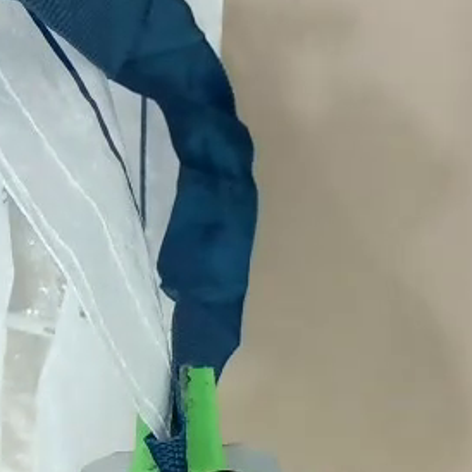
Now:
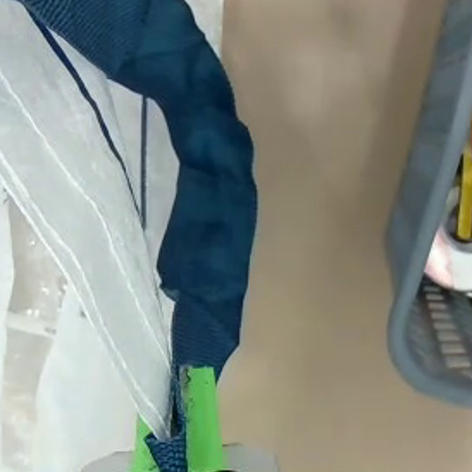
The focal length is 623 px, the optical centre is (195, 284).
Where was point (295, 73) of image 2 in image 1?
[297, 71]
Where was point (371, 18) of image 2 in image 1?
[373, 16]
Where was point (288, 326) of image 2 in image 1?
[290, 326]
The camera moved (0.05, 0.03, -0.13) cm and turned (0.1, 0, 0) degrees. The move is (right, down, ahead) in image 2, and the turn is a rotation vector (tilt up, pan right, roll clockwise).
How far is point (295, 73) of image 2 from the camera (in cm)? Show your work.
In image 1: (297, 71)
Lens distortion: too large to triangulate
Depth by eye ≈ 31.4 cm
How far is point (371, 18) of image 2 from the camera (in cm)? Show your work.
In image 1: (373, 16)
Lens distortion: too large to triangulate
Depth by eye ≈ 30.0 cm
